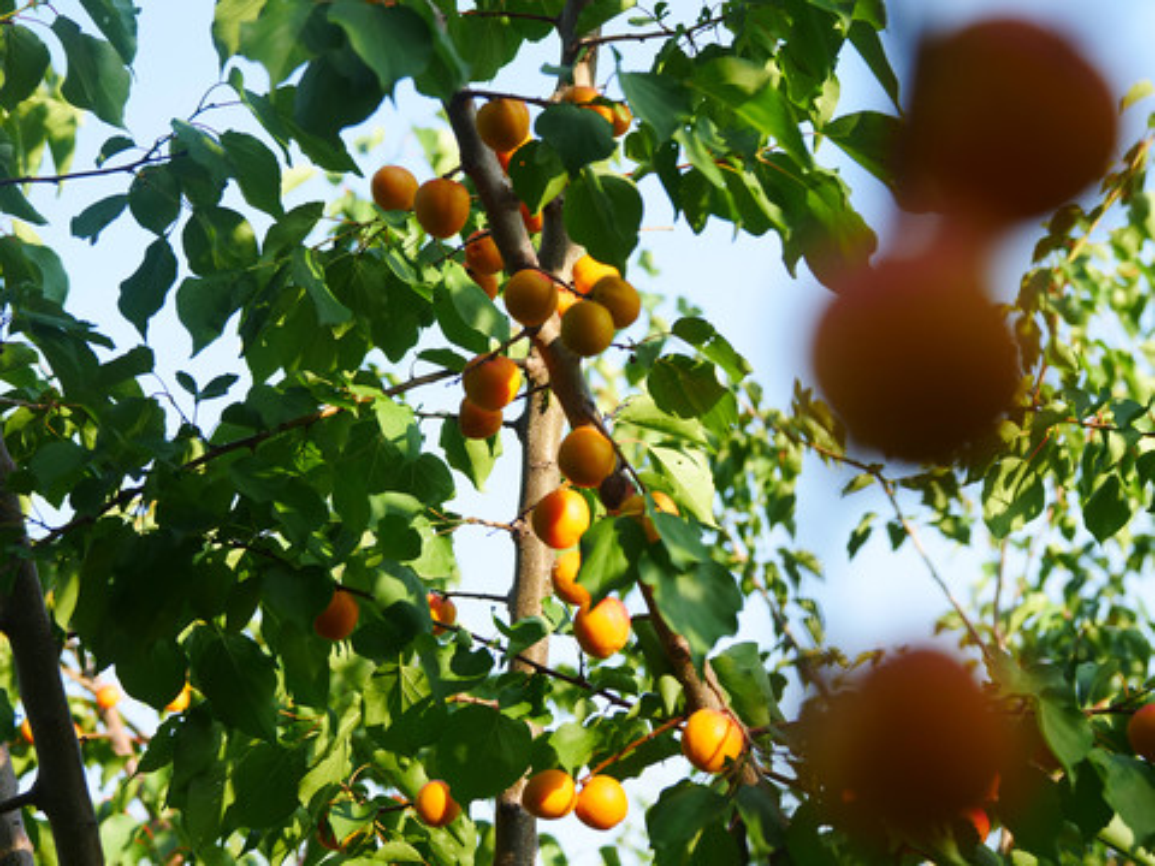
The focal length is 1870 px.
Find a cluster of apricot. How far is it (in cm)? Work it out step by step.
Position in the image: (982, 184)
Endpoints: (881, 448), (1035, 25)
Size in pixels = sqrt((1035 - 881)**2 + (448 - 25)**2) = 450 px
Actual size ~ 8.1 cm
Depth = focal length * actual size / size in pixels = 1870 * 8.1 / 450 = 33.7 cm
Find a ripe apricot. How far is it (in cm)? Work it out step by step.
Position in the image: (915, 357)
Endpoints: (884, 261), (951, 458)
Size in pixels = sqrt((951 - 884)**2 + (458 - 261)**2) = 208 px
Actual size ~ 3.8 cm
Depth = focal length * actual size / size in pixels = 1870 * 3.8 / 208 = 34.2 cm
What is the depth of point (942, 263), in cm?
33.1
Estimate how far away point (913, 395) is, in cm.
33.8
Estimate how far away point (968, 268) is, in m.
0.332
